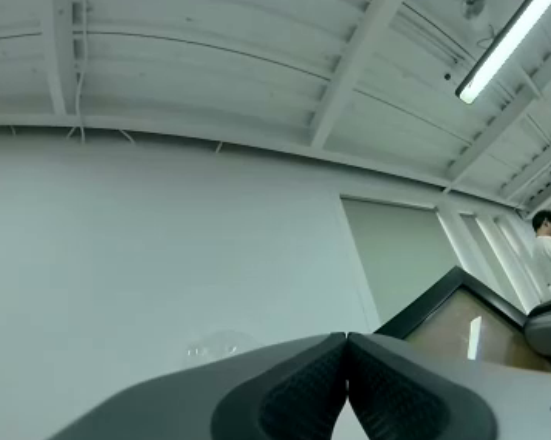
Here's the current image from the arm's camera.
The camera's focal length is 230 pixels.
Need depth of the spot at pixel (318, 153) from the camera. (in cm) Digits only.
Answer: 188.5
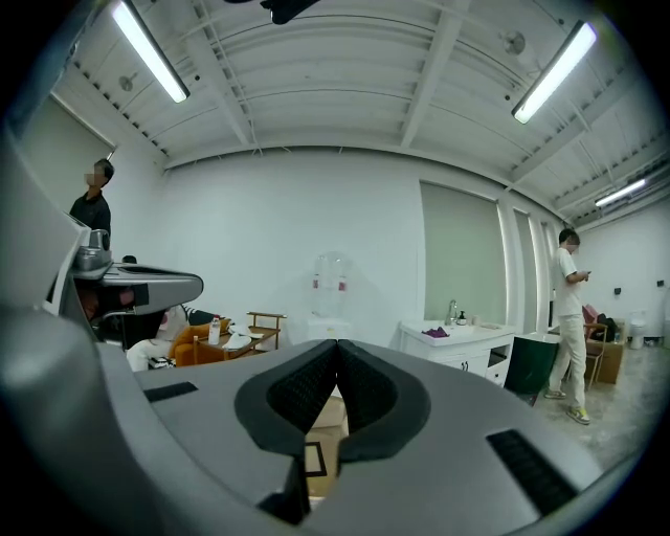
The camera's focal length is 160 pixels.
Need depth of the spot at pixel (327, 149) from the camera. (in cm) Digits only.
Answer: 179.7
